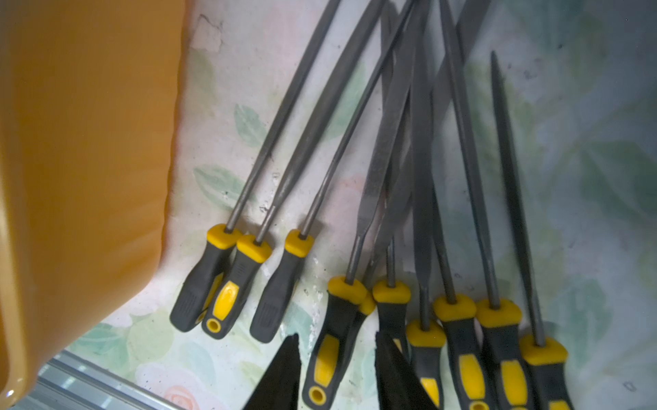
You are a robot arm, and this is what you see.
Compared with the box at (x=89, y=141), point (x=249, y=317) is farther from the lens by 6.2 cm.
Point (x=197, y=387) sits deeper in the scene than point (x=195, y=70), by 5.5 cm.
The vector from point (x=303, y=208) to the box at (x=89, y=141) has a length of 7.7 cm.
Going straight from point (x=197, y=387) to point (x=238, y=149) covers 15.7 cm.
The distance of point (x=249, y=317) from point (x=414, y=336) is about 9.1 cm.
The Euclidean distance from point (x=188, y=381) to point (x=195, y=70) measures 18.2 cm.
Point (x=188, y=381) lies at roughly 15.9 cm from the camera.
